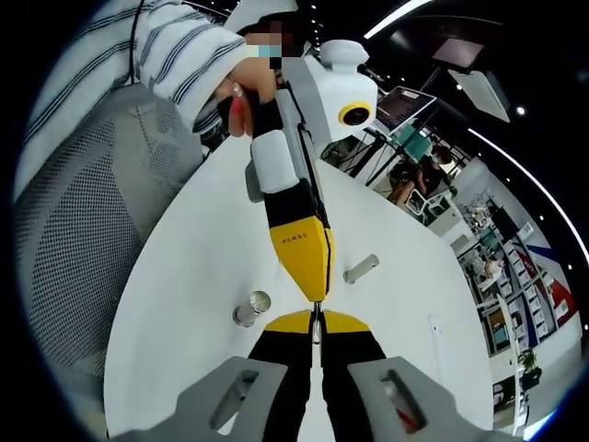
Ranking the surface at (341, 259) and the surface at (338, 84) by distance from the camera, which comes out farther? The surface at (341, 259).
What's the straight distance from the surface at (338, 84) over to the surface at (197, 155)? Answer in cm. 29.3 cm.
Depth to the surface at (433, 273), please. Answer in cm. 53.3 cm.
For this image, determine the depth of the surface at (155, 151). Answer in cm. 20.4 cm.
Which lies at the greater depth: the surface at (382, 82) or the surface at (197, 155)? The surface at (382, 82).
